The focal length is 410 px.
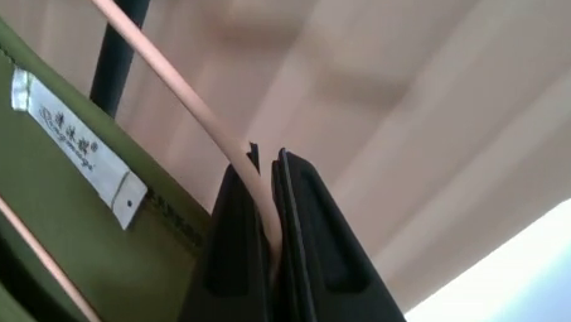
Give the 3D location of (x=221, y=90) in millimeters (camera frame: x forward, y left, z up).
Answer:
(490, 78, 84)

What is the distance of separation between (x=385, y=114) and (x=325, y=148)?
9.5cm

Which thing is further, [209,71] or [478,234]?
[478,234]

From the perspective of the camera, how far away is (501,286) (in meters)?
0.84

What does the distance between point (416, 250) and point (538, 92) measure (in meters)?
0.39

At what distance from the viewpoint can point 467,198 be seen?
2.502 ft

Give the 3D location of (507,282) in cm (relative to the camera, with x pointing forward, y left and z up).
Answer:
(83.3, -42.9, -23.7)

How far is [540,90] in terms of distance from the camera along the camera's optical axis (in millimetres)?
608

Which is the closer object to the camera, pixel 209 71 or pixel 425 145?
pixel 209 71

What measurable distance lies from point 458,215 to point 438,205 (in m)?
0.05

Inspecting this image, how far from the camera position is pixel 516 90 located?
60.6 cm

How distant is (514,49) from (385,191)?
11.18 inches

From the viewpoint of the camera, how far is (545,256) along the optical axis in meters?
0.79

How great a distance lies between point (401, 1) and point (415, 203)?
0.40 meters

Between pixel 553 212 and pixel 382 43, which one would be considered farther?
pixel 553 212

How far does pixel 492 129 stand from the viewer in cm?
65.1

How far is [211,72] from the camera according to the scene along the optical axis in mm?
472

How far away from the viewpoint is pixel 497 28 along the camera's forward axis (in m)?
0.53

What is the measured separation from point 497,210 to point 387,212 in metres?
0.20

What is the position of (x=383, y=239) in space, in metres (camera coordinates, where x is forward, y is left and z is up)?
(0.827, -0.191, -0.155)

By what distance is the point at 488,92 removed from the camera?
603mm
